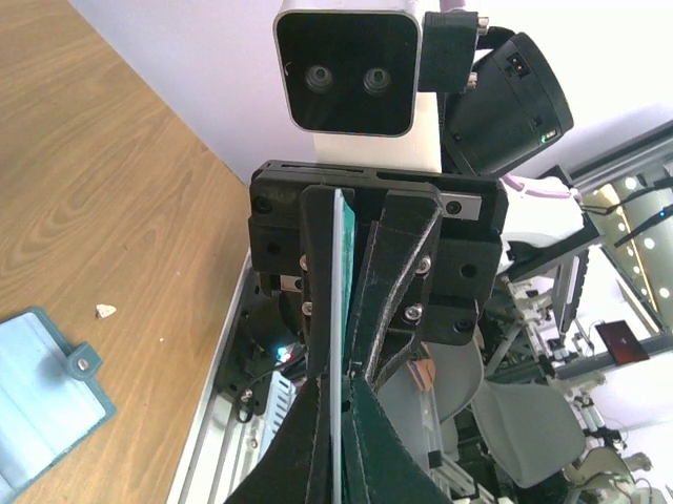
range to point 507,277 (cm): 50.4
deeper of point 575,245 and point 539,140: point 575,245
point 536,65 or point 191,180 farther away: point 191,180
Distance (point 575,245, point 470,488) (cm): 58.9
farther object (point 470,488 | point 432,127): point 470,488
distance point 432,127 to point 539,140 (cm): 8.0
